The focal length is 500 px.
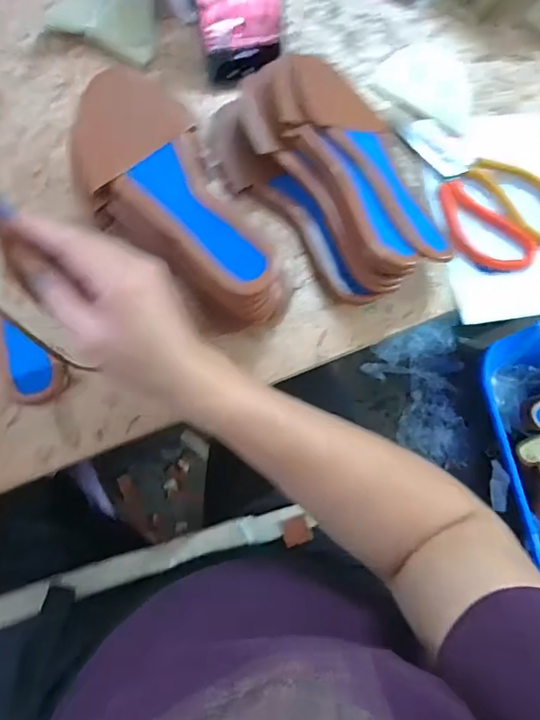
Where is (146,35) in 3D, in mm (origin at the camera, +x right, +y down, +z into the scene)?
(-125, -327, 472)

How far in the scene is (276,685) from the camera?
229mm

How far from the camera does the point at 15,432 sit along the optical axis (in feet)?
1.254

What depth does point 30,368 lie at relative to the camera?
0.380 m

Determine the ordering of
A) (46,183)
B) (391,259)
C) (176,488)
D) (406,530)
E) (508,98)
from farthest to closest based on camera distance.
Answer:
(176,488) → (508,98) → (46,183) → (391,259) → (406,530)

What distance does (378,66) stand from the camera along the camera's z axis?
0.488 meters

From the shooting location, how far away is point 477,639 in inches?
9.99

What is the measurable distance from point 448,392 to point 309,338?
78.5cm

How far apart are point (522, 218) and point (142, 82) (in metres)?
0.357

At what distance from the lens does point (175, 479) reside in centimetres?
105.6

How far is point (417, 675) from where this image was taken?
237 mm

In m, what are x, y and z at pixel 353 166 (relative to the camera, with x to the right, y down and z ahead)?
(0.069, -0.160, 0.400)

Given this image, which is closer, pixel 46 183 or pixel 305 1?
pixel 46 183

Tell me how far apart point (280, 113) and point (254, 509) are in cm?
37.5

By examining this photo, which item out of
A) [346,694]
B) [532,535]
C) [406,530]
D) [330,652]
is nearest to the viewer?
[346,694]

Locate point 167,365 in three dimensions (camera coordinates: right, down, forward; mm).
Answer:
(-63, 3, 304)

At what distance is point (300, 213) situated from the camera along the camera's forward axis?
0.420 m

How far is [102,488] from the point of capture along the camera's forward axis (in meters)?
1.017

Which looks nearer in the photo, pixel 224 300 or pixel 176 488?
pixel 224 300

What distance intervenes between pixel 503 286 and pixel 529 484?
27.27 inches

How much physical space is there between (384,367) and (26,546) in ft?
2.594

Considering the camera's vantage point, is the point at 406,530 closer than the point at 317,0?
Yes

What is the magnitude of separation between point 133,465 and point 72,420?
69.2 centimetres
